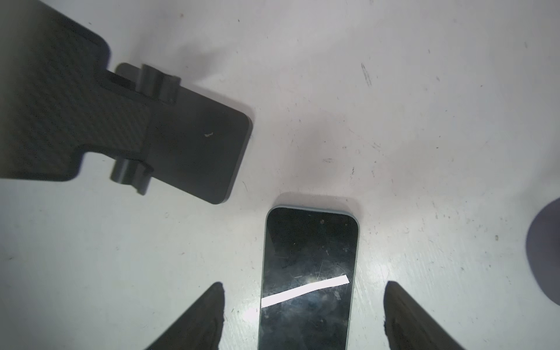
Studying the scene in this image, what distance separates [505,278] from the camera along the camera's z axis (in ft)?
0.481

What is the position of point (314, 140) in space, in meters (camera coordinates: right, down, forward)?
(0.013, -0.031, 0.153)

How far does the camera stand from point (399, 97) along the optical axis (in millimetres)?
147

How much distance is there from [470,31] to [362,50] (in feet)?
0.251

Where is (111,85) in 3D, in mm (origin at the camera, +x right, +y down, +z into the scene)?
(-97, -47, 101)

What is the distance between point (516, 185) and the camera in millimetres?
142

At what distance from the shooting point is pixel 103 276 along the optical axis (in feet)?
0.574

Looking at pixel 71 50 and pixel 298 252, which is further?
pixel 298 252

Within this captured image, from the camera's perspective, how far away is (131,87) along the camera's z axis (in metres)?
0.111

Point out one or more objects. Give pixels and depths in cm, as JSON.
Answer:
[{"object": "empty black folding phone stand", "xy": [194, 145], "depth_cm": 15.2}, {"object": "dark phone", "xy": [308, 273], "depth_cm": 15.0}]

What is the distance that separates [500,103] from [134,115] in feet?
0.801

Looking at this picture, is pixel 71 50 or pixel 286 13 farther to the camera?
pixel 286 13

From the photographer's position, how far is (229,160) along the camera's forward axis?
0.150 metres

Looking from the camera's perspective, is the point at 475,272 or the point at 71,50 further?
the point at 475,272

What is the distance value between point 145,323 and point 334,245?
183 mm

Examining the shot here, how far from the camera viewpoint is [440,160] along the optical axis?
146 millimetres

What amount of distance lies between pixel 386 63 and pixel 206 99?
0.140 meters

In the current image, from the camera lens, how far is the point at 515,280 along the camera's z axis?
14.6 cm
